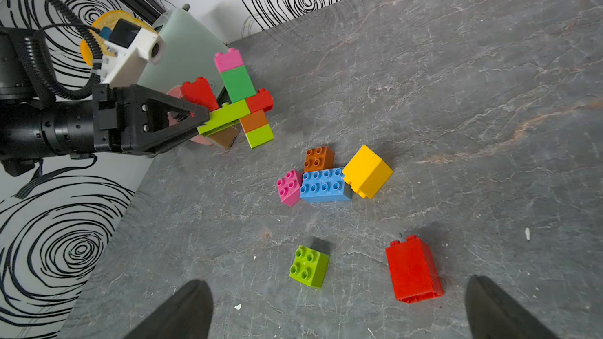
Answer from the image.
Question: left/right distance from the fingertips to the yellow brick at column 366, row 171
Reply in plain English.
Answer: From here, 1 in right.

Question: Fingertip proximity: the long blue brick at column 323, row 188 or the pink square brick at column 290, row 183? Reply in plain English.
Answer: My pick is the long blue brick.

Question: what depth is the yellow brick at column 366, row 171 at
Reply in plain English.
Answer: Around 11 in.

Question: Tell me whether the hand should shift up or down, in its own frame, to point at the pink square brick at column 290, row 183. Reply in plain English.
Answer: The gripper should go down.

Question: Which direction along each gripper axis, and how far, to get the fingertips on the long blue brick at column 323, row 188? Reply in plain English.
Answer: Shift 1 in left, 4 in down and 8 in forward.

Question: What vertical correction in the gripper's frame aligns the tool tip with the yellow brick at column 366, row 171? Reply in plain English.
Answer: For the arm to point straight at the yellow brick at column 366, row 171, its up/down shift in the gripper's frame is 3 in down.

